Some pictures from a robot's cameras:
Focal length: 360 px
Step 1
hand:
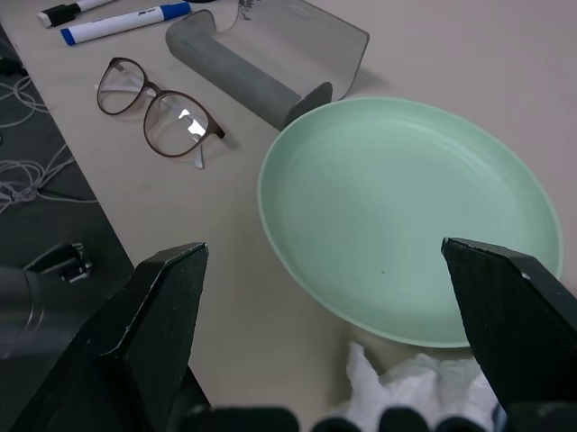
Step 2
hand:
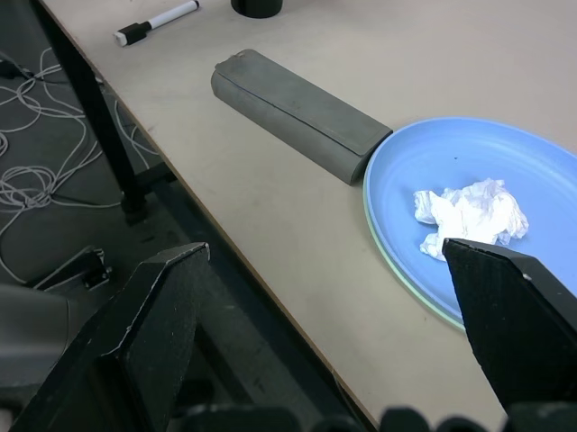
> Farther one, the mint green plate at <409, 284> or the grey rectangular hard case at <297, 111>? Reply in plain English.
Of the mint green plate at <409, 284> and the grey rectangular hard case at <297, 111>, the one with the larger depth is the grey rectangular hard case.
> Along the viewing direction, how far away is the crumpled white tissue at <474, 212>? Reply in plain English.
The range from the camera to the crumpled white tissue at <474, 212> is 22.3 cm.
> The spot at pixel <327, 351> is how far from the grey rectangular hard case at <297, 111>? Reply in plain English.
In the real scene, the grey rectangular hard case at <297, 111> and the spot at pixel <327, 351> are separated by 17.3 cm, point to point.
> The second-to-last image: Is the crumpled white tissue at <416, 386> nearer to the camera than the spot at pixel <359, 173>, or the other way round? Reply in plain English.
Between the crumpled white tissue at <416, 386> and the spot at pixel <359, 173>, the nearer to the camera turns out to be the crumpled white tissue at <416, 386>.
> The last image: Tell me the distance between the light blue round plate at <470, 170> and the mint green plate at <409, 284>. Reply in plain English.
Going straight from the light blue round plate at <470, 170> to the mint green plate at <409, 284> covers 12.2 cm.
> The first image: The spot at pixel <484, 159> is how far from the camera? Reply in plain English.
From the lens, the spot at pixel <484, 159> is about 24.4 cm away.
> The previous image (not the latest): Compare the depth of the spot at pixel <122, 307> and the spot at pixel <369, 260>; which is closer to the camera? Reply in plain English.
Of the two, the spot at pixel <122, 307> and the spot at pixel <369, 260>, the one nearest the camera is the spot at pixel <122, 307>.
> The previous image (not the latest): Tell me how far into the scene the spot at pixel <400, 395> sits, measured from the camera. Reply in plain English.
The distance from the camera to the spot at pixel <400, 395> comes out to 16.5 cm.
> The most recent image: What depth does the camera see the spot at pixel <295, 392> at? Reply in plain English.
The depth of the spot at pixel <295, 392> is 78.5 cm.
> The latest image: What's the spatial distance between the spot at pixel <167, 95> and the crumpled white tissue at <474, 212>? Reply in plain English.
The actual distance between the spot at pixel <167, 95> and the crumpled white tissue at <474, 212> is close to 25.9 cm.
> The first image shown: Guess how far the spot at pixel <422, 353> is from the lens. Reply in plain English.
Seen from the camera, the spot at pixel <422, 353> lies at a depth of 18.3 cm.
